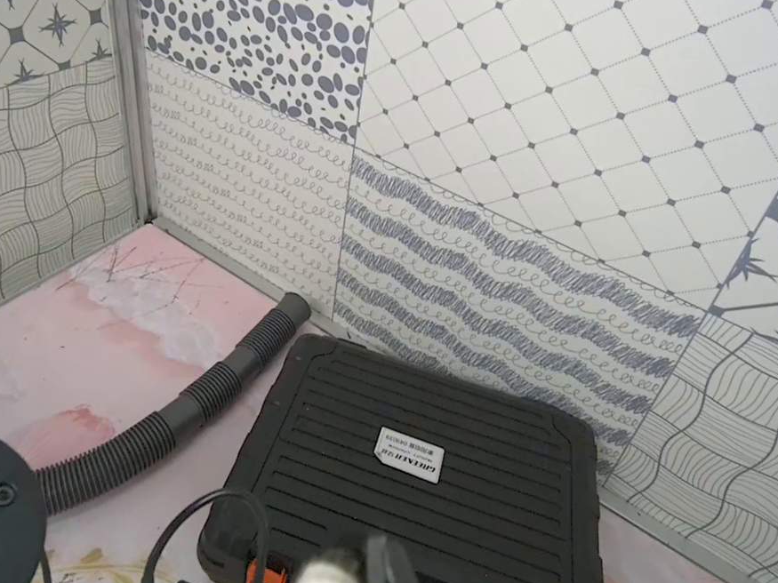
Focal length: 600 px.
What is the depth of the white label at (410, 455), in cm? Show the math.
Physical span ≈ 7.0 cm
Endpoints: (377, 443), (441, 467)
Apparent span = √((441 - 377)² + (467 - 443)²) = 68 px
Depth = focal length × physical span / apparent span = 600 × 7.0 / 68 = 61.8 cm
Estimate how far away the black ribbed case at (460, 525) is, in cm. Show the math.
Physical span ≈ 35.9 cm
Endpoints: (247, 439), (601, 582)
Apparent span = √((601 - 247)² + (582 - 439)²) = 382 px
Depth = focal length × physical span / apparent span = 600 × 35.9 / 382 = 56.4 cm
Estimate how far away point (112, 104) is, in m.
0.912
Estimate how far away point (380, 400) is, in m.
0.676
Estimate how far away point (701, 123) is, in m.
0.512
